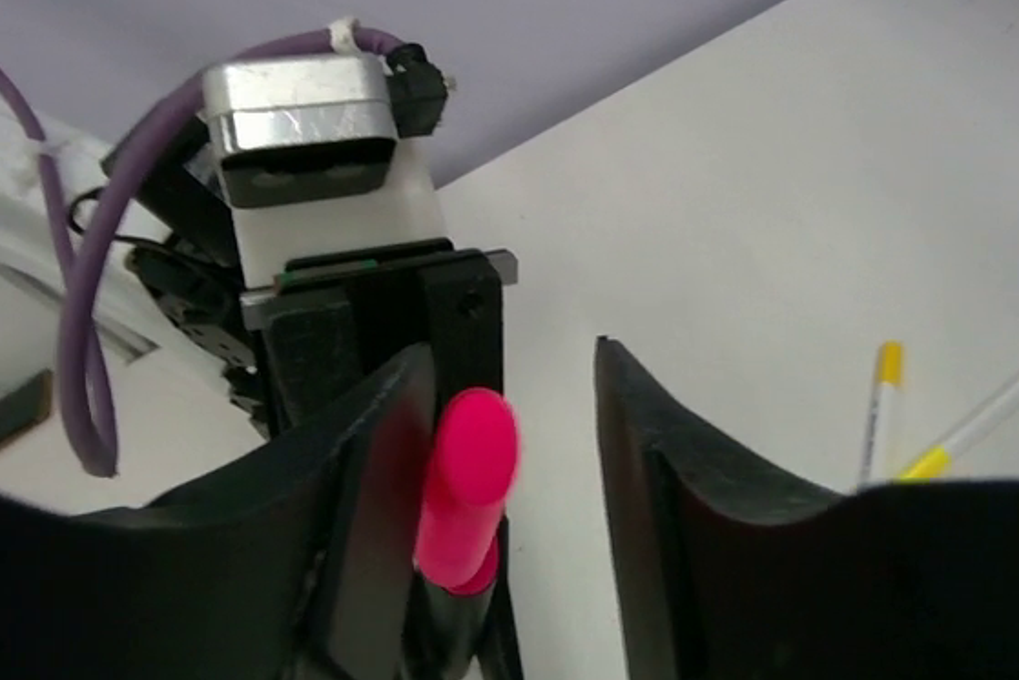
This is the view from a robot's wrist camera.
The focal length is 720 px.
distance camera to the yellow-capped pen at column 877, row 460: 16 in
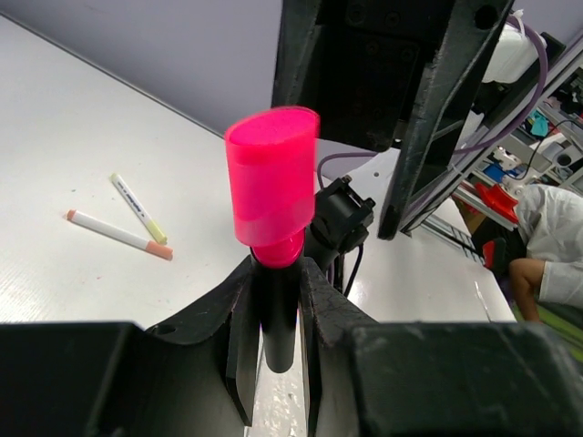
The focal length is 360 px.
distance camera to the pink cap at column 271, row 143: 3 in
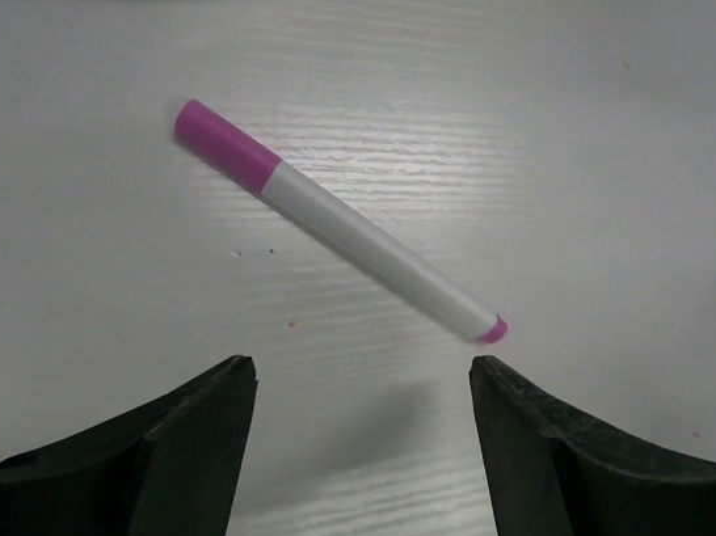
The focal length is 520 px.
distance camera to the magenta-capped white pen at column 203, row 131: 6 in
